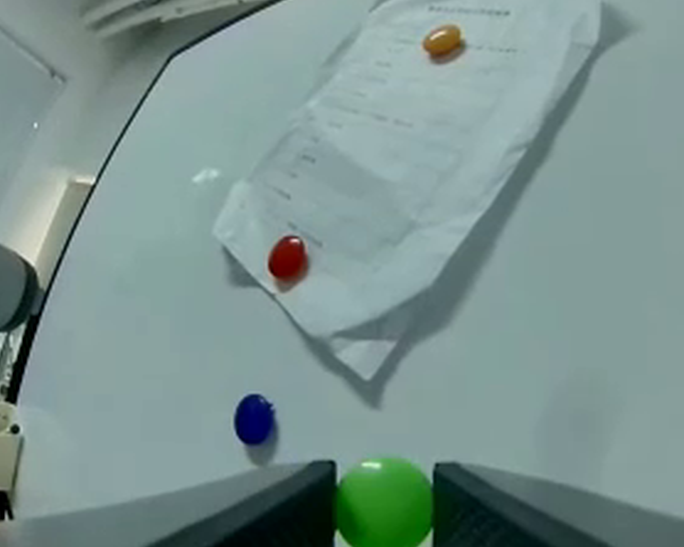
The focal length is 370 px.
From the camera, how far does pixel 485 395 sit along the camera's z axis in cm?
14.6

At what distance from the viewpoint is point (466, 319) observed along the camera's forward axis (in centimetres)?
16.4

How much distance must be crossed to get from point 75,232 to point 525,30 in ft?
2.306

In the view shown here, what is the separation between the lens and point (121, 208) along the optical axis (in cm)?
47.8

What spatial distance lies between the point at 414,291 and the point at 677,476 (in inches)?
5.28

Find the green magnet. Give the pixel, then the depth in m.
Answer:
(385, 506), 0.096 m

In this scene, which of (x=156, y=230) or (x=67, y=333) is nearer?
(x=156, y=230)

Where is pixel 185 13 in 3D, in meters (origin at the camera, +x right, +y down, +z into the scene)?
(-0.959, -1.553, 1.937)

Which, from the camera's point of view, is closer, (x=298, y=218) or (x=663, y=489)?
(x=663, y=489)

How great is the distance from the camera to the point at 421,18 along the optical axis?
0.881 feet

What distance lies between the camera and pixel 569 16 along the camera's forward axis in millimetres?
187

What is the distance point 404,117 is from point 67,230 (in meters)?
2.705

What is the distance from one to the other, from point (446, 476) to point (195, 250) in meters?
0.288

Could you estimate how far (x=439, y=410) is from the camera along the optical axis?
0.155 metres

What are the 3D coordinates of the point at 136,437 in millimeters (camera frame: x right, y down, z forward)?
(-173, 133, 277)

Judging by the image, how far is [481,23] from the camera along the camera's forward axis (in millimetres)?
232

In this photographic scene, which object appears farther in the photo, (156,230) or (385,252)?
(156,230)

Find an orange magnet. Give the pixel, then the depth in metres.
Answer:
(444,43), 0.234 metres

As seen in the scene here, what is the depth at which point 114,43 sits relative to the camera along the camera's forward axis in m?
2.447
